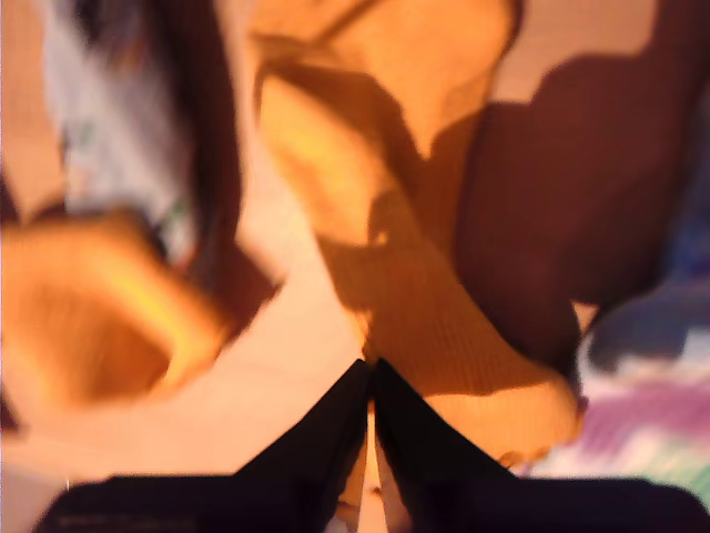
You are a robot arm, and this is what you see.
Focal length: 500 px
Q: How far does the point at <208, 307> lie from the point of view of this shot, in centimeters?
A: That's 16.7 centimeters.
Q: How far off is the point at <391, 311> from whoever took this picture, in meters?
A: 0.144 meters.
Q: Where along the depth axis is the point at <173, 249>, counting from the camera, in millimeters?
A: Roughly 165 millimeters.
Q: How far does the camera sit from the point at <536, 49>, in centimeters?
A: About 15.0 centimeters.
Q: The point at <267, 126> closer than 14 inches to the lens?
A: Yes.
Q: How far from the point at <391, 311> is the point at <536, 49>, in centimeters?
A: I get 8.9 centimeters.
